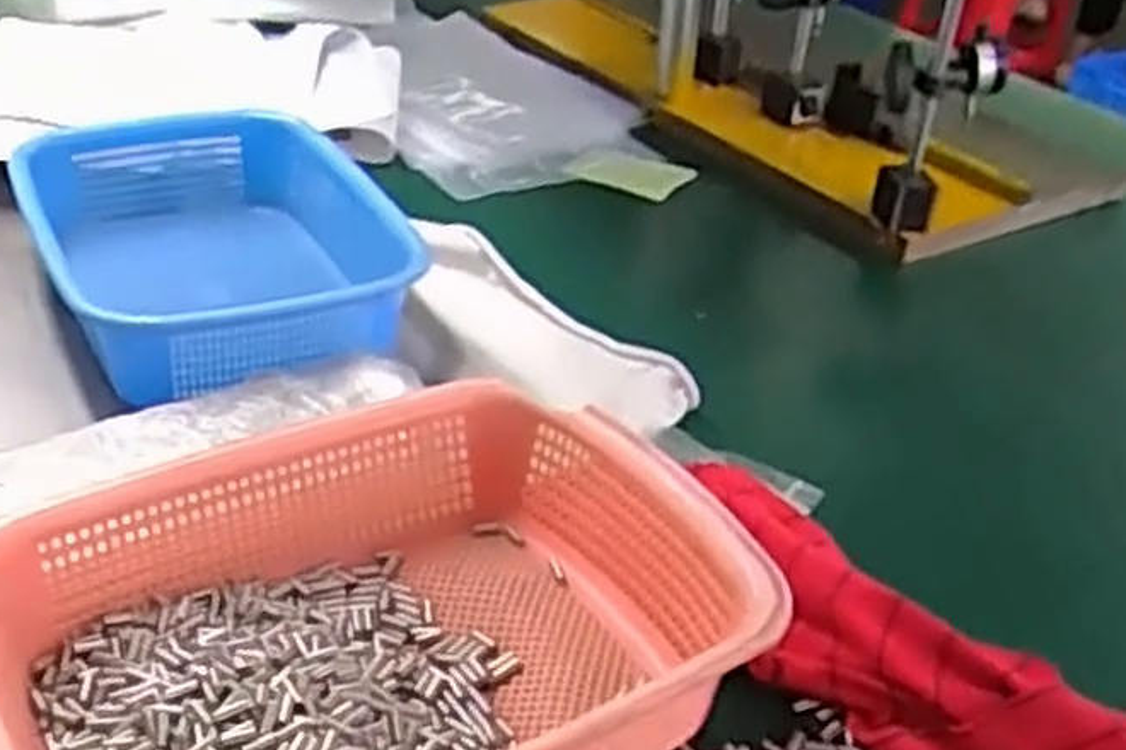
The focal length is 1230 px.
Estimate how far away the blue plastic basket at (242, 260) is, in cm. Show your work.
Opposite edges: (37, 252), (427, 254)
Real size ≈ 24.5 cm
Apparent size = sqrt((427 - 37)^2 + (254 - 252)^2) = 390 px
Depth = focal length * real size / apparent size = 1230 * 24.5 / 390 = 77.3 cm
